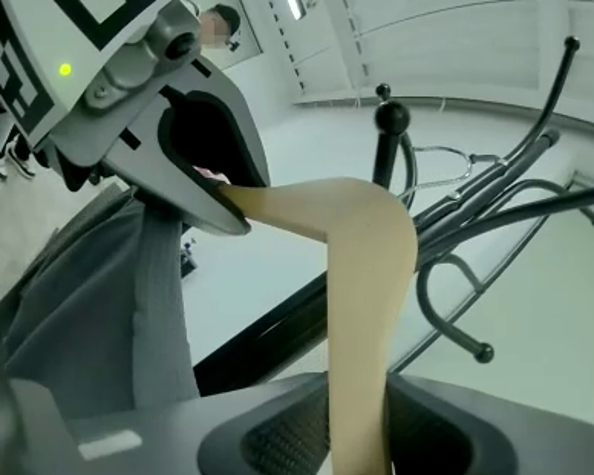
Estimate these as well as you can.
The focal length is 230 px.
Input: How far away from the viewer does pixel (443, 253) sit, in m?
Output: 0.19
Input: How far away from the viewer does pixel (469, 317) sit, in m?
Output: 0.51
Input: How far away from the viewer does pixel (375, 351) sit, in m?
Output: 0.09
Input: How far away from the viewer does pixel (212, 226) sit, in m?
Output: 0.15
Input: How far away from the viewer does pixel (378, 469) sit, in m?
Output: 0.06
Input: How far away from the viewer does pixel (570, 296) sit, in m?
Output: 0.36
